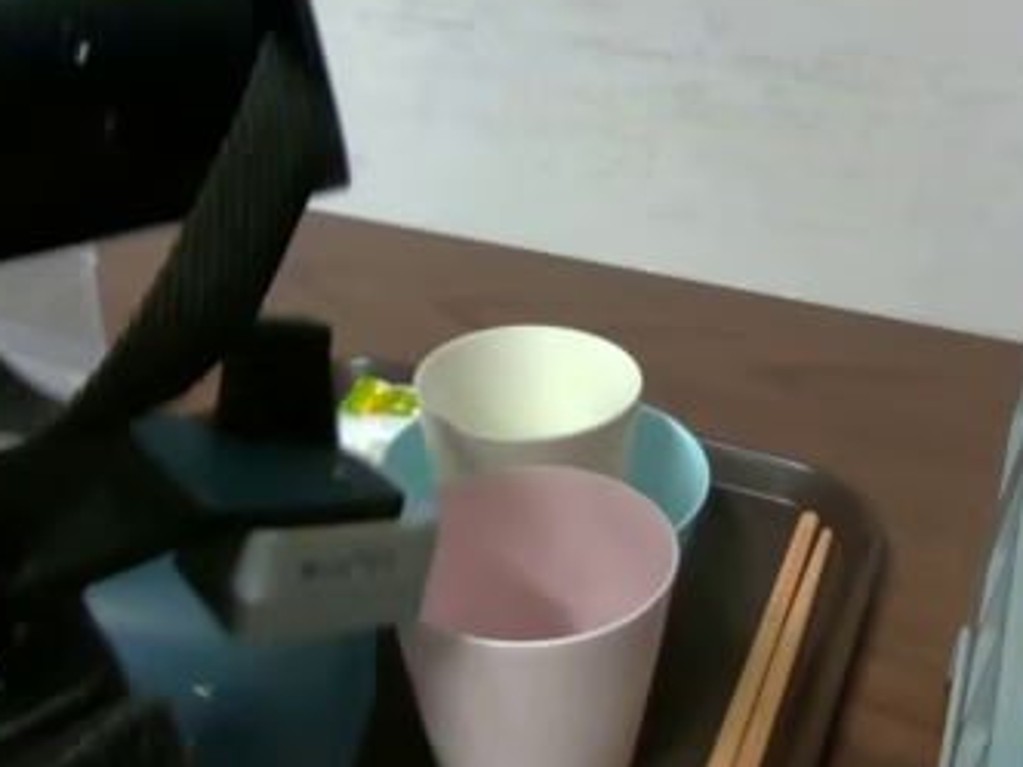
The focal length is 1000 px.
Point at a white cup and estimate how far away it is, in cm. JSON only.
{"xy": [531, 386], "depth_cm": 35.7}
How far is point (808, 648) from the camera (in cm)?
35.1
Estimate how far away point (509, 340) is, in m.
0.353
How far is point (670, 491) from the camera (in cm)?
36.8
